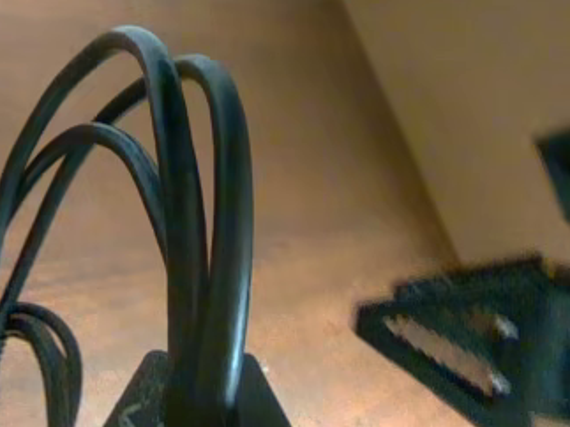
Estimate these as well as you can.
1. What's the distance to the surface at column 475, row 16 from the camera position? Reply in plain English.
That's 86.9 centimetres.
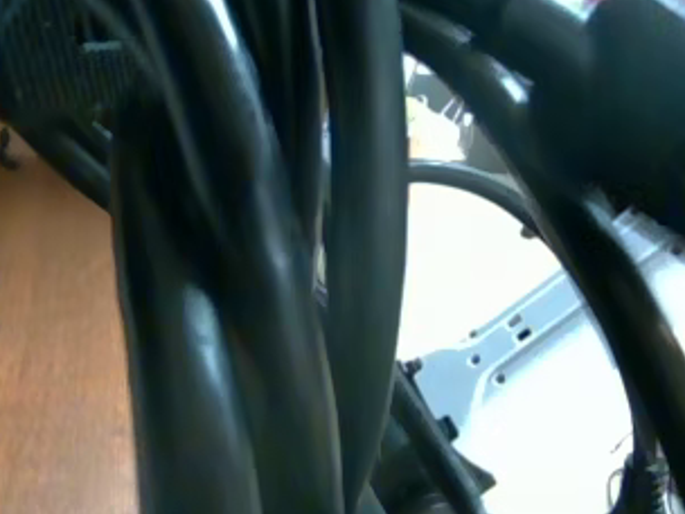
2. What's the distance to the surface at column 23, row 163 from the camera position? Reply in plain English.
That's 83.7 centimetres.
